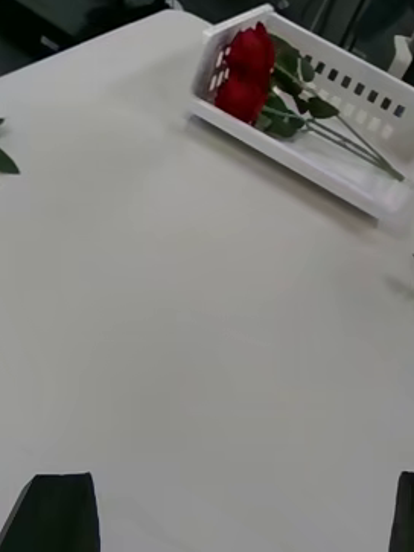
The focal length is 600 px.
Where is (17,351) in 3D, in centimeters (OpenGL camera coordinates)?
(-14.8, -5.8, -49.3)

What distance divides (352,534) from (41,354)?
0.277m

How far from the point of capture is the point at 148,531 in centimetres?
43.1

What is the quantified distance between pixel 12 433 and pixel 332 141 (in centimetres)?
65.8

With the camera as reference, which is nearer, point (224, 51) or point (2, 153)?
point (2, 153)

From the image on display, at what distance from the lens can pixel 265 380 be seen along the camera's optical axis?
1.810ft

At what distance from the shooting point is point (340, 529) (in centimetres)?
47.4

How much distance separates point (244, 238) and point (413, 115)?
434 mm

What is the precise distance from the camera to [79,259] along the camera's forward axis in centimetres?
58.0

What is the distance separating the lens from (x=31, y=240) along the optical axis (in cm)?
57.8

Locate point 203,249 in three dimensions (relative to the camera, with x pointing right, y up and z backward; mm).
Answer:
(-4, 30, -646)

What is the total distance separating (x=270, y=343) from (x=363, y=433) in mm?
115

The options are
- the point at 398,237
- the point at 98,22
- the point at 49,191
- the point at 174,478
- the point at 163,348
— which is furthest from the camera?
the point at 98,22

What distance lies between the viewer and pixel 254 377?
1.801 ft

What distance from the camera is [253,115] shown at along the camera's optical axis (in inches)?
32.14

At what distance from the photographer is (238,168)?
0.781 metres

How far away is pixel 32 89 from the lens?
2.477 ft

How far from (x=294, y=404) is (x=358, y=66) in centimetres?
61.3

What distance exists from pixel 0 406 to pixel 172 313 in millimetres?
173

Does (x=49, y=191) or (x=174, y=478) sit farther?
(x=49, y=191)

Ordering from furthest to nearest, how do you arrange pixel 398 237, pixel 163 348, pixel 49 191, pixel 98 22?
1. pixel 98 22
2. pixel 398 237
3. pixel 49 191
4. pixel 163 348

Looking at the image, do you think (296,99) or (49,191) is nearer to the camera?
(49,191)

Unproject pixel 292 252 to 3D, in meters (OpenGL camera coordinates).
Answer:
(0.100, 0.028, -0.694)
